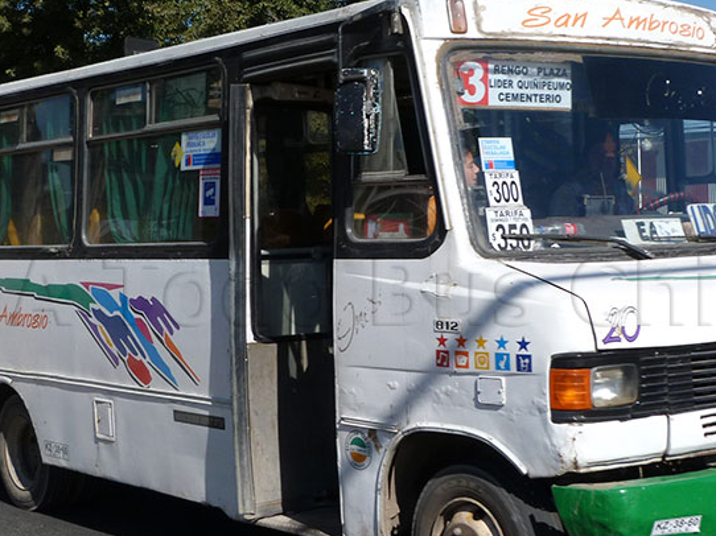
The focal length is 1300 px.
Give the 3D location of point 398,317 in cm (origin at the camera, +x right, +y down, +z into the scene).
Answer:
(19, 23, 596)

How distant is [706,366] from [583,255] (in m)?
0.71

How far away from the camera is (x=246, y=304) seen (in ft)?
22.6

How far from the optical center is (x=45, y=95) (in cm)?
888

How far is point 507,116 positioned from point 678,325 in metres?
1.24

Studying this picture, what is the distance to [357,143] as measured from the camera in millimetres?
5795

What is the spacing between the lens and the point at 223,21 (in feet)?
62.5

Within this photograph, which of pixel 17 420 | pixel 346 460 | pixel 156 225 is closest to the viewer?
pixel 346 460

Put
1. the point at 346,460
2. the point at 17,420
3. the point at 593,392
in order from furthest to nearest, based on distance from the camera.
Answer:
the point at 17,420 → the point at 346,460 → the point at 593,392

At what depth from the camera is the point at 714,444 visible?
17.9 feet

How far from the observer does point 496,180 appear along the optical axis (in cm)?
576

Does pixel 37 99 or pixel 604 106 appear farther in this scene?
pixel 37 99

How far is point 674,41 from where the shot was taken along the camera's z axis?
6424mm

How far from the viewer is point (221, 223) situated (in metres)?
7.15

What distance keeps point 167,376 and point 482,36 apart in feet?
9.52

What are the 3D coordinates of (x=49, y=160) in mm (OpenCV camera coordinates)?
(-2087, -728, 8856)

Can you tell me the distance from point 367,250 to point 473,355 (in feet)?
2.86

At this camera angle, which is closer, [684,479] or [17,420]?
[684,479]

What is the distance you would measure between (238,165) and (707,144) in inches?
95.9

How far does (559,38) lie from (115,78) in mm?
3237

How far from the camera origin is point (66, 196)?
8.62 m

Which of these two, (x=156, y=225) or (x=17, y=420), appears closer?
(x=156, y=225)

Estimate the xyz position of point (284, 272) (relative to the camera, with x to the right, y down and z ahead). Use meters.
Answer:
(-0.40, 0.03, 7.11)
